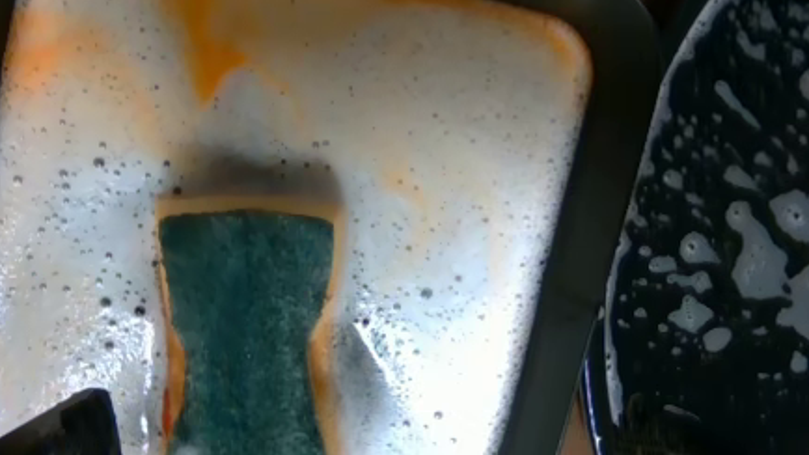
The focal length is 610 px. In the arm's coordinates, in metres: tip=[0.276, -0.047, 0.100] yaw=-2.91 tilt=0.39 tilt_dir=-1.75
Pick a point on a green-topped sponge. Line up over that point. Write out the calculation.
Green-topped sponge: pixel (245, 247)
Spot straight below the gripper: (320, 302)
Offset right in the picture ≈ -0.021 m
Offset up in the picture ≈ 0.016 m
Picture right, in the arm's axes = (cos(yaw), sin(yaw)) = (cos(-2.91), sin(-2.91)) = (-0.973, -0.230)
Picture up, in the arm's axes = (-sin(yaw), cos(yaw)) = (0.230, -0.973)
Move = offset right × picture right + offset up × picture up = -0.021 × (-0.973, -0.230) + 0.016 × (0.230, -0.973) = (0.024, -0.011) m
Goal = tip + move = (0.276, -0.047) + (0.024, -0.011) = (0.300, -0.058) m
Distance to move = √(0.024² + (-0.011)²) = 0.026 m
Lined up already (within 0.02 m)? 0.026 ≥ 0.02, so no
